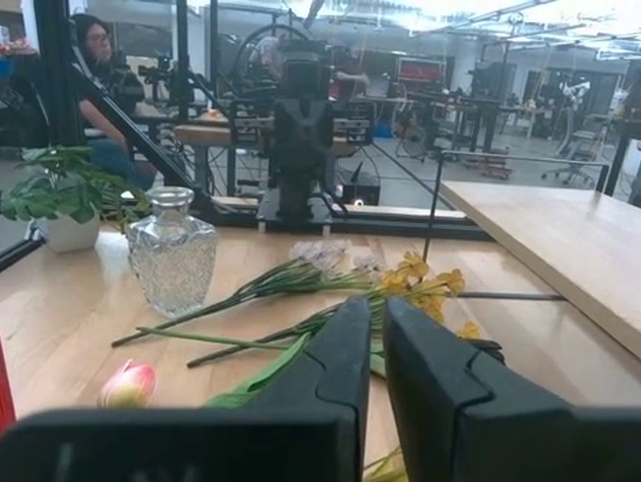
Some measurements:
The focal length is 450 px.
**fingers -> the pink bloom near x=127, y=391: lateral, vertical, depth? Reply in plain English.**
In the tool frame, the pink bloom near x=127, y=391 is offset from the fingertips by 156 mm left, 148 mm down and 157 mm forward.

